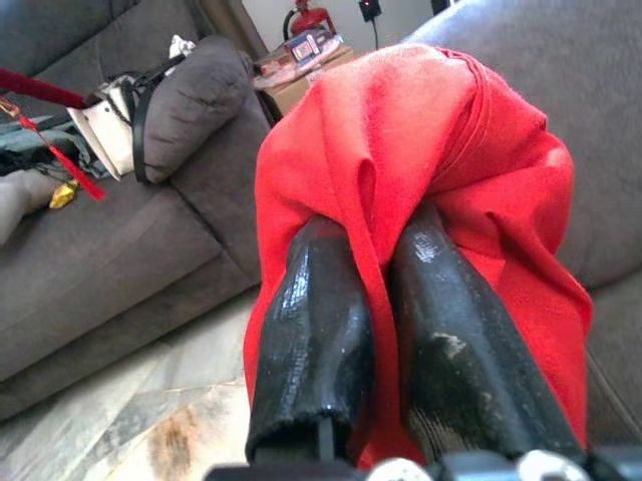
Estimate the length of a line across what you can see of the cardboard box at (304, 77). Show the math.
True span: about 20.4 cm
Endpoints: (275, 102), (344, 45)
Span in the image = sqrt((344 - 275)^2 + (102 - 45)^2) = 89 px
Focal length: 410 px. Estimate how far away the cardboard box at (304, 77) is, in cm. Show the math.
Distance from the camera = focal length * true span / span in the image = 410 * 20.4 / 89 = 94.0 cm
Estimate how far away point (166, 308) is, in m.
0.917
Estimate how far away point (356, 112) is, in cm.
7.3
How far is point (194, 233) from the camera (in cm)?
83.0
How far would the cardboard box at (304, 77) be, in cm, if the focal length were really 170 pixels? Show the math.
Distance from the camera = focal length * true span / span in the image = 170 * 20.4 / 89 = 39.0 cm
